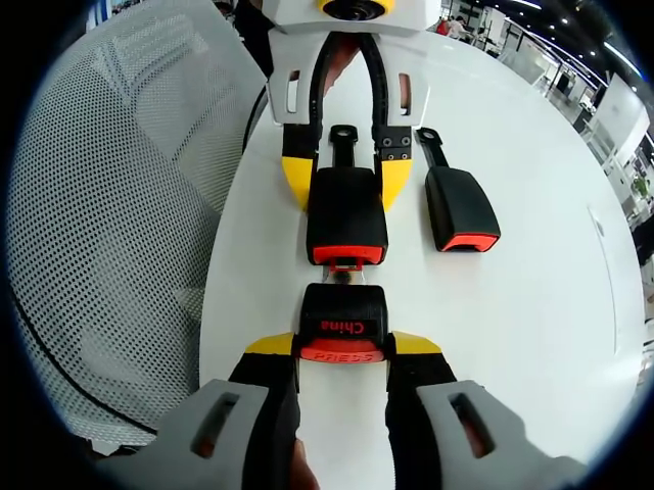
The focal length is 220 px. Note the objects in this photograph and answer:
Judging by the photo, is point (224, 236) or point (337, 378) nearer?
point (337, 378)

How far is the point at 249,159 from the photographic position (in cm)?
20.4

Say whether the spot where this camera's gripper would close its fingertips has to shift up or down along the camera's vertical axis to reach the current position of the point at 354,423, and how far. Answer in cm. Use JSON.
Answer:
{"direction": "down", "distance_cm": 5.6}

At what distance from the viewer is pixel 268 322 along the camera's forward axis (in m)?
0.14

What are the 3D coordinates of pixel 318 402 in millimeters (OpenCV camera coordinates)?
(-10, 102, 114)

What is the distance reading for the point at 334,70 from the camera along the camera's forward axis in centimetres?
11.6

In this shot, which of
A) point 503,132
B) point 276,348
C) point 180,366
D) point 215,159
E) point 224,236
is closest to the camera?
point 276,348

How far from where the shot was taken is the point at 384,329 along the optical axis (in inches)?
4.66

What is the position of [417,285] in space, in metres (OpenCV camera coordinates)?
(0.061, 0.029, 0.149)

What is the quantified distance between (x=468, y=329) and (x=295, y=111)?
0.19 metres

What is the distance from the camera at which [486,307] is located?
0.460 feet

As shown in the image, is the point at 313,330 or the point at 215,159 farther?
the point at 215,159

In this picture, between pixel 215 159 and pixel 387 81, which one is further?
pixel 215 159

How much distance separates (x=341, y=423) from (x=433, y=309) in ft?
0.34

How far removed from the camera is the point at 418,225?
0.17m

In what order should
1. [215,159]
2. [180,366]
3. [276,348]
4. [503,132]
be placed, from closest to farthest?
1. [276,348]
2. [180,366]
3. [215,159]
4. [503,132]

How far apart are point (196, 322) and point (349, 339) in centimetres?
12.3

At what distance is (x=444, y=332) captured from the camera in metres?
0.13

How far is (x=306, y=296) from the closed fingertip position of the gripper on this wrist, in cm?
3.7

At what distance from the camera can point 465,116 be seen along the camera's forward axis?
0.25 metres

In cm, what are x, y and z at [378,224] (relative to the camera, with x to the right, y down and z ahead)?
(2.8, -1.3, 13.4)

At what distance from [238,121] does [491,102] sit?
0.47 m

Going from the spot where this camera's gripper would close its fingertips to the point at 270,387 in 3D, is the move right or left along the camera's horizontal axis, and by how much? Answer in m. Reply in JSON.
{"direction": "left", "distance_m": 0.026}

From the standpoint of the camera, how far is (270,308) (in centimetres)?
14.1

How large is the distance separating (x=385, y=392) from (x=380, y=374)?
14 mm

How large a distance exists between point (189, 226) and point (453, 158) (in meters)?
0.28

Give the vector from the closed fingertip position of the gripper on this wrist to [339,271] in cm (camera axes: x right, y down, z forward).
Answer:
(0.0, -4.5, 1.8)
